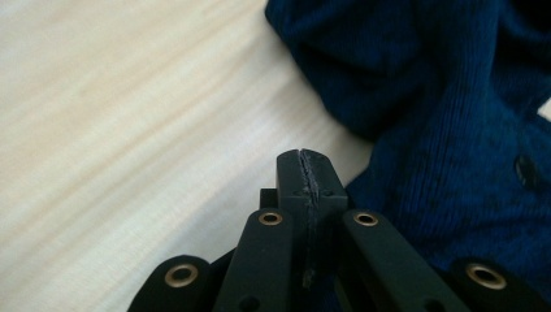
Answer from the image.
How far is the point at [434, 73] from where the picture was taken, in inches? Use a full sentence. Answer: From the viewpoint of this photo, the point at [434, 73] is 5.4 in away.
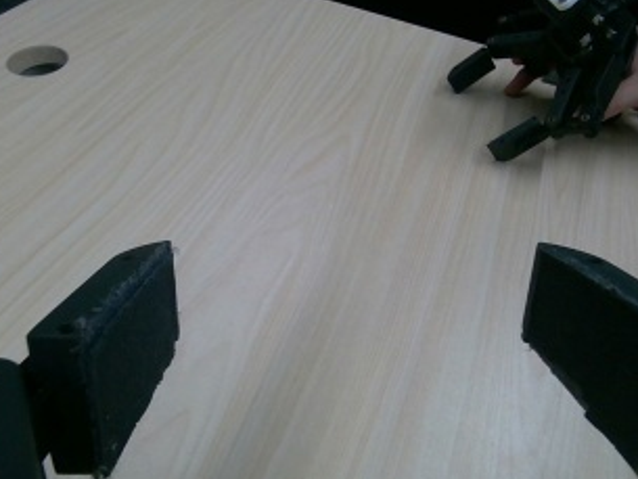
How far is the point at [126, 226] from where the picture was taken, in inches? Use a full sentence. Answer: From the viewpoint of this photo, the point at [126, 226] is 11.4 in away.
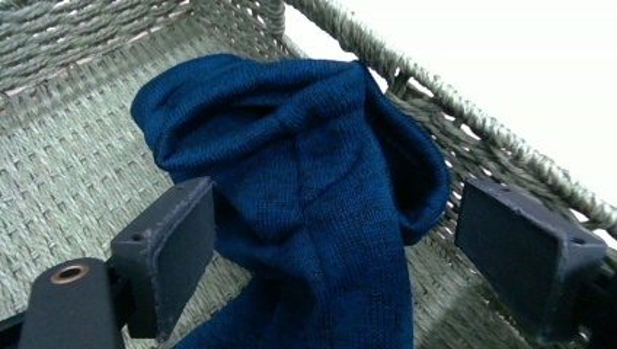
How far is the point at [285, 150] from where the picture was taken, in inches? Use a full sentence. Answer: From the viewpoint of this photo, the point at [285, 150] is 4.7 in away.
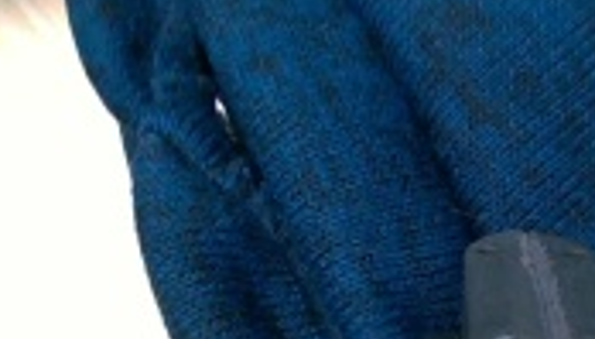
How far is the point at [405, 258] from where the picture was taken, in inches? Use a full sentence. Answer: From the viewpoint of this photo, the point at [405, 258] is 4.4 in away.
